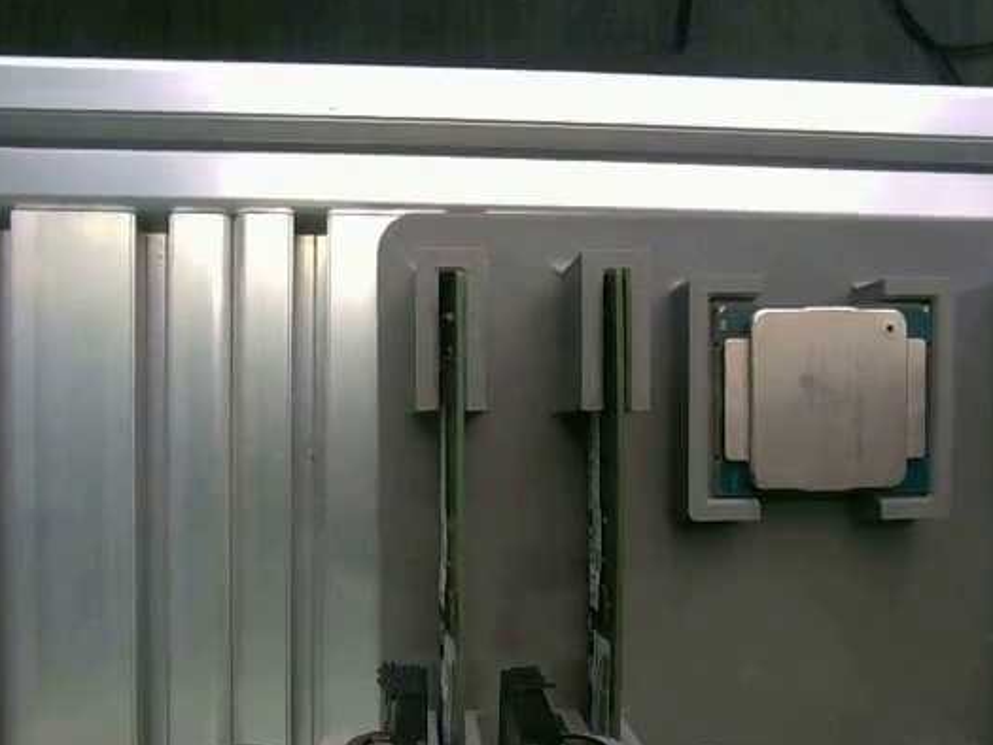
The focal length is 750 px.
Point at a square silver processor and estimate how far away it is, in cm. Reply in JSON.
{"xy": [827, 363], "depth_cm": 17.3}
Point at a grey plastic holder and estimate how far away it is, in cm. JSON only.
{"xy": [432, 259], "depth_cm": 16.4}
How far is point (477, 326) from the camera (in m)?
0.16
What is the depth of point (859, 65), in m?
1.06
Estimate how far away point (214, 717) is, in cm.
19.6
